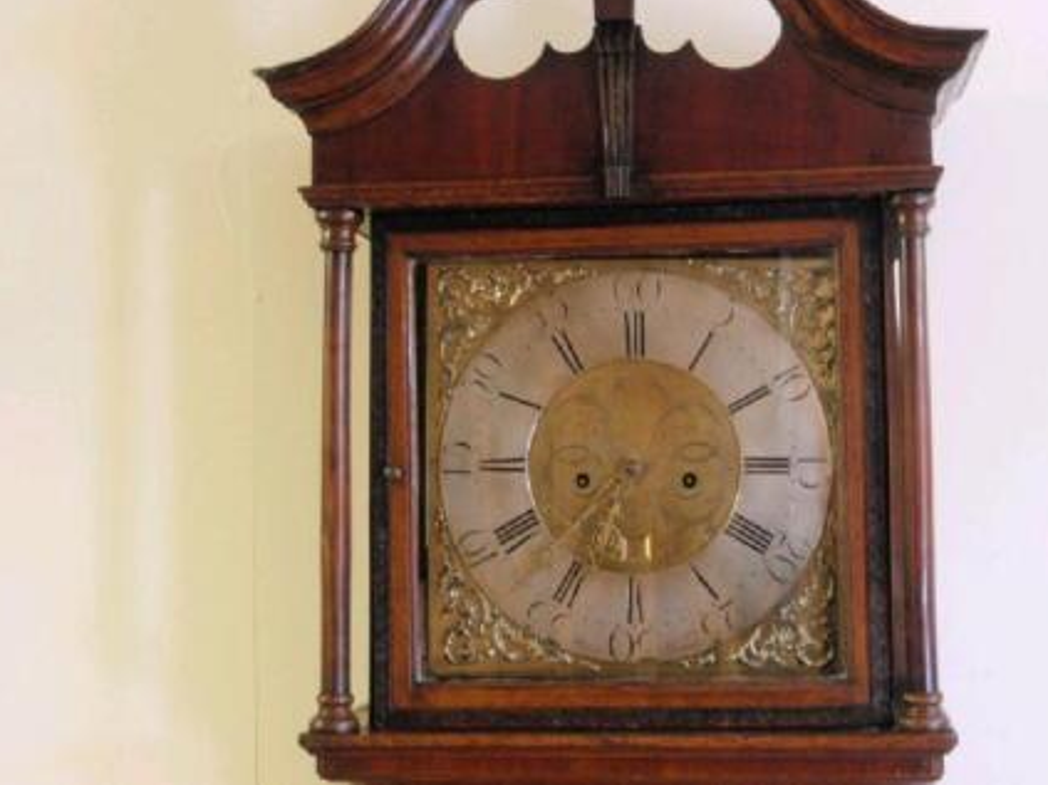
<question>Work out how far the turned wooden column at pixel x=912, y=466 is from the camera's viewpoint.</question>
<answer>1.81 m.</answer>
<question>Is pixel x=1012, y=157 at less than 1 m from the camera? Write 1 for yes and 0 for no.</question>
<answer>0</answer>
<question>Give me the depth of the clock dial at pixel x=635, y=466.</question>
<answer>1.85 m.</answer>
